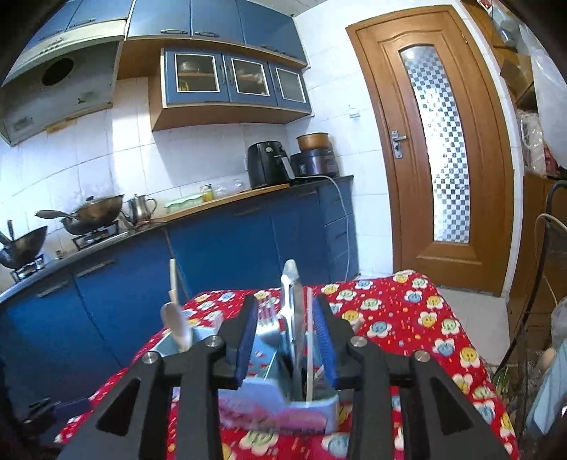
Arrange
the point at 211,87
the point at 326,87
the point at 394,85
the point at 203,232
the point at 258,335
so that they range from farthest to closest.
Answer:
the point at 326,87
the point at 394,85
the point at 211,87
the point at 203,232
the point at 258,335

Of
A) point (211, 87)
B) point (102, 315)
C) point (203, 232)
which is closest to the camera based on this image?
point (102, 315)

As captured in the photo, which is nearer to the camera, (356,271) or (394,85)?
(394,85)

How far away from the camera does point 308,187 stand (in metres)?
1.153

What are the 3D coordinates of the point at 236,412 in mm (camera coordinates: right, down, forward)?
(-48, 168, 167)

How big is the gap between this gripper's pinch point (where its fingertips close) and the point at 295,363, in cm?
10.2

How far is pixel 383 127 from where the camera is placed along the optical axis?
3.731 feet

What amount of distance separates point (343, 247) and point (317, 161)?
61.1 cm

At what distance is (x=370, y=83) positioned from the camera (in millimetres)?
1053

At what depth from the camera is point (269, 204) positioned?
97.8 cm

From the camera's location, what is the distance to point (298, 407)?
0.150 metres

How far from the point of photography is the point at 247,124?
141.0 cm

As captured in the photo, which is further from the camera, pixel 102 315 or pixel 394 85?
pixel 394 85

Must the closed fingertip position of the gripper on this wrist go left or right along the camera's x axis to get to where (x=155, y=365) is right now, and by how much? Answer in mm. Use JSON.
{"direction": "left", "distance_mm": 46}

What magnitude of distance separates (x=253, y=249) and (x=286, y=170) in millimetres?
521

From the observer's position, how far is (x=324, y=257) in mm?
1312

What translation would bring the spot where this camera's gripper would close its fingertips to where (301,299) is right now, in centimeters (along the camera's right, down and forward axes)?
(1.6, 1.6, 7.5)

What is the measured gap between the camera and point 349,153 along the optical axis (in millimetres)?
1385

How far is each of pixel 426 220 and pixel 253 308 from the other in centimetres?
141.7

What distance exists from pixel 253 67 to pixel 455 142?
4.324ft

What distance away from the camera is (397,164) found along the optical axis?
1.180 meters

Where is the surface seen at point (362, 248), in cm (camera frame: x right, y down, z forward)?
(59.5, 1.9, 158.3)

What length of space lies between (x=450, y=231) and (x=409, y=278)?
1028mm

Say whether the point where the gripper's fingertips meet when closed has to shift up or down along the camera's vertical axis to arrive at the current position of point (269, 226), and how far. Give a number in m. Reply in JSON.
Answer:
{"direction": "up", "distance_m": 0.122}

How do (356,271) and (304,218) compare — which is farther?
(356,271)

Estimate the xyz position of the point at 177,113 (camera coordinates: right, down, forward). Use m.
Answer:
(-0.550, -0.682, 0.864)

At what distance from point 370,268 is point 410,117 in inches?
44.75
